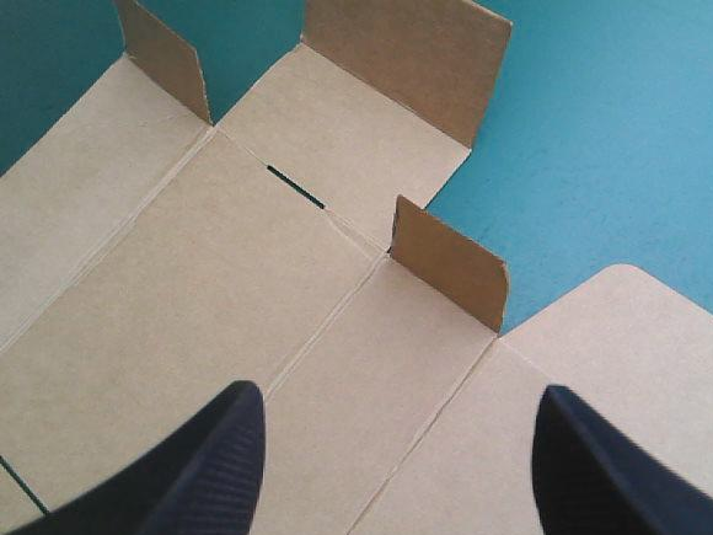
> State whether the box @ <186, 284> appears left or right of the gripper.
left
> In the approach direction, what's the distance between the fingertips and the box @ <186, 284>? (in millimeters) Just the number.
308
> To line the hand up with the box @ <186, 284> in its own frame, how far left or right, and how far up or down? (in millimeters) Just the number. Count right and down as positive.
(-153, 97)
